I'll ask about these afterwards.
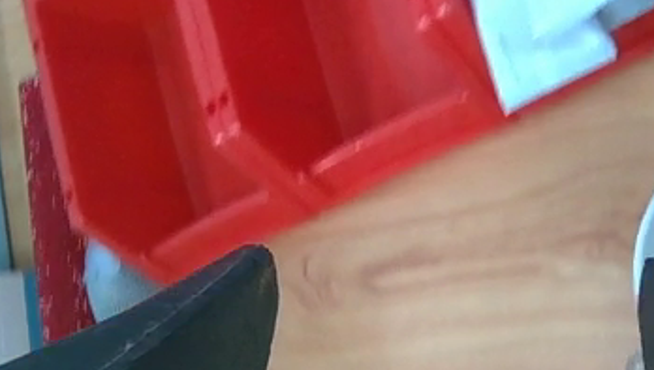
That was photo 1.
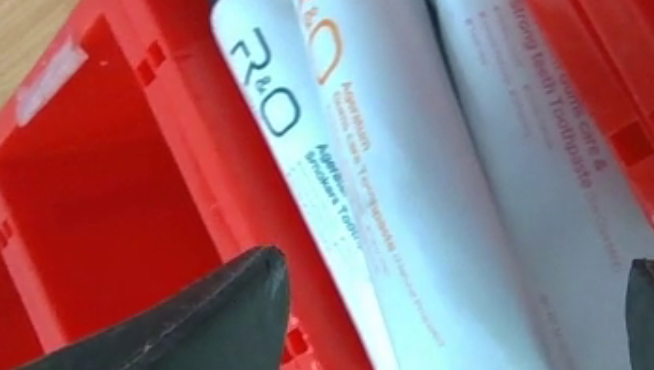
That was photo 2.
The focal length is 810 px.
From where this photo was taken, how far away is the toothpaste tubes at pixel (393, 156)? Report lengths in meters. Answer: 0.173m.
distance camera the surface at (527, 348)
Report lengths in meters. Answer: Looks like 0.148m.
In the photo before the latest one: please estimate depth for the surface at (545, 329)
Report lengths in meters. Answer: That's 0.370m.
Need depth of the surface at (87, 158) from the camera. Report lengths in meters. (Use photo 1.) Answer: Estimated at 0.473m.
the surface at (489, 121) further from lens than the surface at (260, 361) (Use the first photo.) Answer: Yes
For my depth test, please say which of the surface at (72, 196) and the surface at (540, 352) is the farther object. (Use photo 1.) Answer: The surface at (72, 196) is the more distant one.
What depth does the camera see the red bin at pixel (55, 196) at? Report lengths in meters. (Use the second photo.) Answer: The depth is 0.331m.
